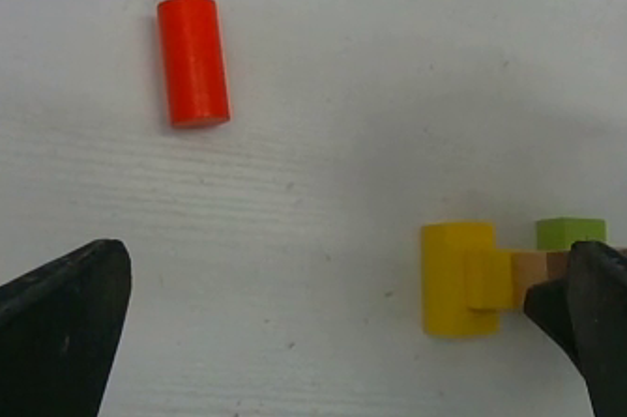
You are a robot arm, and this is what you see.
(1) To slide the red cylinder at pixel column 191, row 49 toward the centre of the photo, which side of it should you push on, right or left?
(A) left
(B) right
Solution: A
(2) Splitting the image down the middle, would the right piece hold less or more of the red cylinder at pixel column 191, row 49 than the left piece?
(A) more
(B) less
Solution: B
